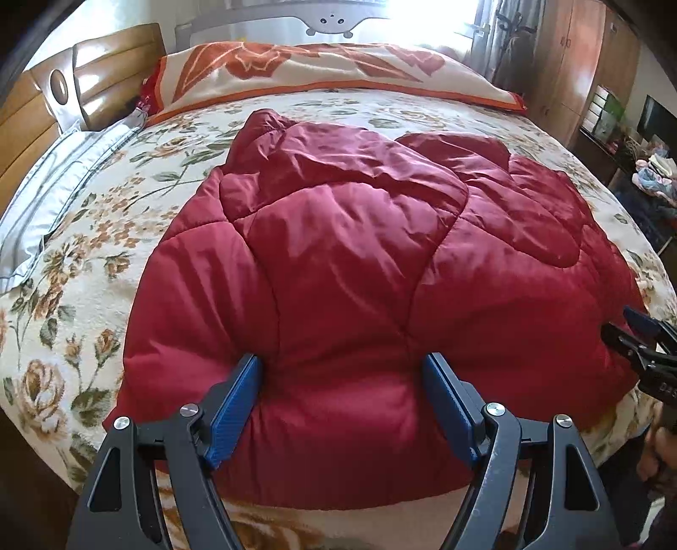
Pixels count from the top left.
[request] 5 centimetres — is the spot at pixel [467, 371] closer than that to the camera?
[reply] No.
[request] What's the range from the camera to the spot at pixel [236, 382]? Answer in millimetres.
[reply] 91 millimetres.
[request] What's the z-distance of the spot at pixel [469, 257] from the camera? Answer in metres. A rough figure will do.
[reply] 0.12 metres.
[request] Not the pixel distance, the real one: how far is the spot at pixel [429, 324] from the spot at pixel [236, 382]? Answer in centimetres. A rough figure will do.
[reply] 9 centimetres.
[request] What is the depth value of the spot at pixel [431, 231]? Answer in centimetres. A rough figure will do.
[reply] 13 centimetres.
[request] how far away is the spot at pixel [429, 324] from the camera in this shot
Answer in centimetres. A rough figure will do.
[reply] 12 centimetres.
